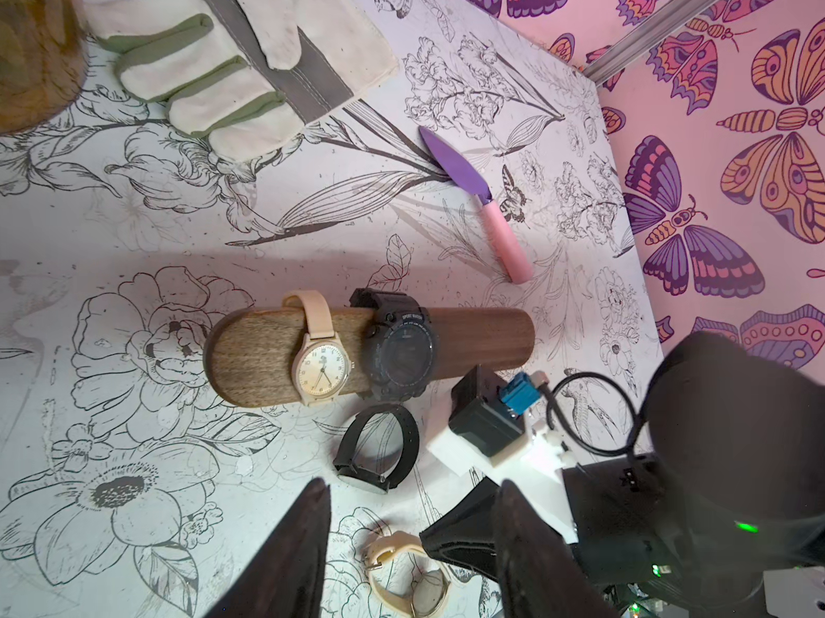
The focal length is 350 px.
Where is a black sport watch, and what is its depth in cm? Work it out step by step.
Pixel: (402, 341)
Edges: (387, 292), (409, 397)
Size in the image = √((409 - 387)² + (397 - 292)²) = 107 px
Actual size ≈ 6.4 cm
Depth = focal length × actual size / size in the image = 350 × 6.4 / 107 = 20.9 cm
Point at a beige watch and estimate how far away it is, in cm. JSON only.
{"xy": [321, 365], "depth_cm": 19.4}
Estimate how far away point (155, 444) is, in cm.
21.7
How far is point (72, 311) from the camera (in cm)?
20.8
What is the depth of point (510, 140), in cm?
51.5
